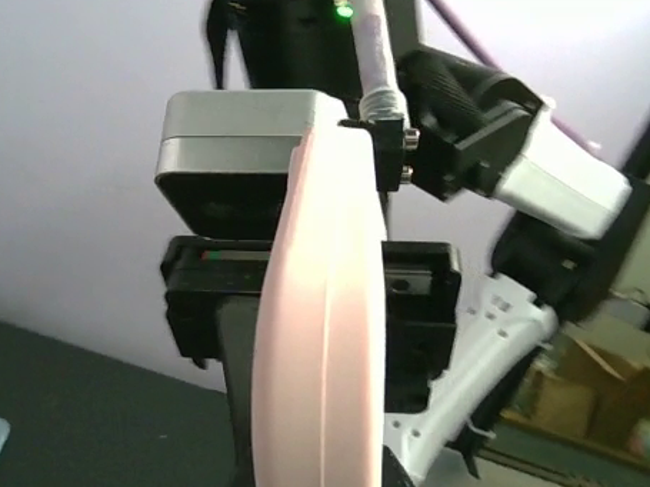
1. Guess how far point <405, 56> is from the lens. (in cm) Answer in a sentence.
Point <405, 56> sits 24.8 centimetres from the camera.
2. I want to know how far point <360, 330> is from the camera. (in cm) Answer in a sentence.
Seen from the camera, point <360, 330> lies at a depth of 6.2 centimetres.
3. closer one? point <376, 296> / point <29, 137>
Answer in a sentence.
In this photo, of point <376, 296> and point <29, 137>, the one closer to the camera is point <376, 296>.
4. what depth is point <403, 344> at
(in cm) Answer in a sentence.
Point <403, 344> sits 19.6 centimetres from the camera.
